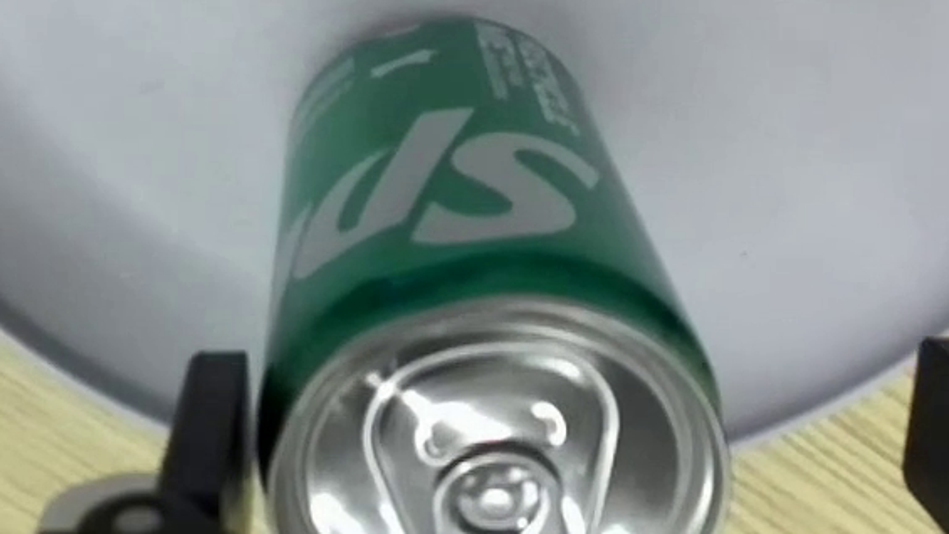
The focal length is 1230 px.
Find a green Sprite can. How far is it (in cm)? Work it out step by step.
Pixel: (492, 442)
Opposite edges: (262, 387), (673, 301)
Apparent span = √((673 − 262)² + (387 − 301)²) = 420 px
Real span ≈ 5.0 cm
Depth = focal length × real span / apparent span = 1230 × 5.0 / 420 = 14.6 cm
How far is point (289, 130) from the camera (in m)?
0.229
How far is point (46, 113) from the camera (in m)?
0.226
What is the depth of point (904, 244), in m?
0.237
